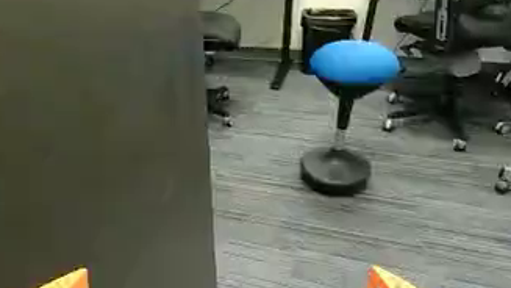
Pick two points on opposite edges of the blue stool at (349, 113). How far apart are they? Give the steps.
Physical size ≈ 61.2 cm
Opposite edges: (342, 194), (357, 41)
Apparent size = √((357 − 342)² + (194 − 41)²) = 154 px
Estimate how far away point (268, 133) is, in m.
2.12
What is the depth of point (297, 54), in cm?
296.5
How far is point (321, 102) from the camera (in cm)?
241.7
